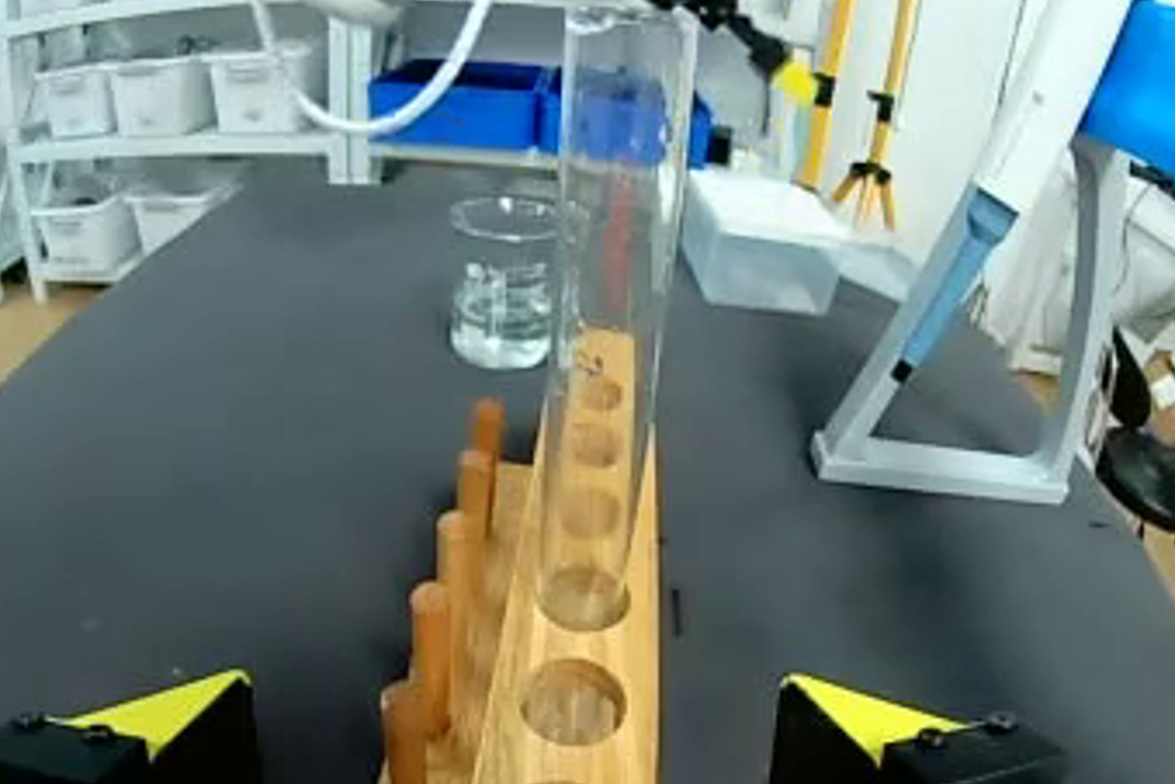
- The small white box at (164, 95) is staying where it is; to get the test tube there, must it go farther from the camera or closer to it?
= farther
- Assess: is the test tube narrow enough for a finger spread of 0.82 cm? True or false?
= false
- With the small white box at (164, 95) as the goal, is the required motion of the test tube to the left or to the right in the image?
= left
